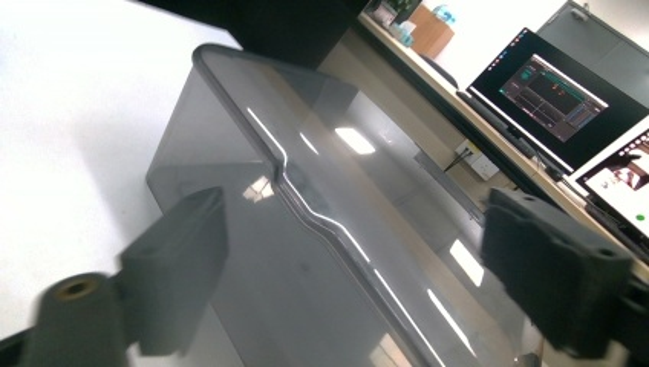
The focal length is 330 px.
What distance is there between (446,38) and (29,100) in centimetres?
422.7

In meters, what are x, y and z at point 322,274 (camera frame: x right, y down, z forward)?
(-0.001, 0.039, 0.140)

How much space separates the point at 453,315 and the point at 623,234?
1.627 m

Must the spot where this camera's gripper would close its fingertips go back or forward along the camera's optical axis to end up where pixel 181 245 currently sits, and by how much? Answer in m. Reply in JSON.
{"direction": "back", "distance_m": 0.045}

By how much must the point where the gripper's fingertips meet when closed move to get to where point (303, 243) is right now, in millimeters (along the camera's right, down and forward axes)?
(-17, 20, 32)

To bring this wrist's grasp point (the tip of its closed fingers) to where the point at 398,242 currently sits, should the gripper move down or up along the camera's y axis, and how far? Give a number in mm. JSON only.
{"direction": "down", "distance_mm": 21}

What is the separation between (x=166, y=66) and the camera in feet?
1.124

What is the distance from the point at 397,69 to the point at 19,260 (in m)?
1.088

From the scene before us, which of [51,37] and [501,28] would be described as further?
[501,28]

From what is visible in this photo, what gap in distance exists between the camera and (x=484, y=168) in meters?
1.285

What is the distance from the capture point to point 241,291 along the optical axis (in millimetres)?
174

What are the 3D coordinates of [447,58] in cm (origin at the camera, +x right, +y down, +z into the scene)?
(145.5, -145.9, 388.9)

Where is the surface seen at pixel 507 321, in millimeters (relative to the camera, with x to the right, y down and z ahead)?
(90, 68, 162)

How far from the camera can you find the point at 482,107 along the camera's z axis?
61.05 inches

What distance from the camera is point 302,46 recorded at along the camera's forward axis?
4.315ft

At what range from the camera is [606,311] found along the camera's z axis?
6.4 cm

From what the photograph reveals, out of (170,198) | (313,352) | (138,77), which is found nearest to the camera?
(313,352)

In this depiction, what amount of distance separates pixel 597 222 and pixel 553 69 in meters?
0.671

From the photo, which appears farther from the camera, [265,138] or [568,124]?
[568,124]

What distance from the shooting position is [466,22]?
3.729 meters

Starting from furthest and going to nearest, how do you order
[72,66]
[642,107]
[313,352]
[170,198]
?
[642,107]
[72,66]
[170,198]
[313,352]

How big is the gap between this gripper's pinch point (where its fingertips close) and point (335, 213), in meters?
0.030

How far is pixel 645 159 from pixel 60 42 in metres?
1.762

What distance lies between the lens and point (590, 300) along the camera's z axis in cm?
6.3

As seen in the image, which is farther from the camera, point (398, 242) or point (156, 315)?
point (398, 242)

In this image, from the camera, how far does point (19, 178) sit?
7.00 inches

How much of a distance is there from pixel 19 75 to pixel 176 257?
256mm
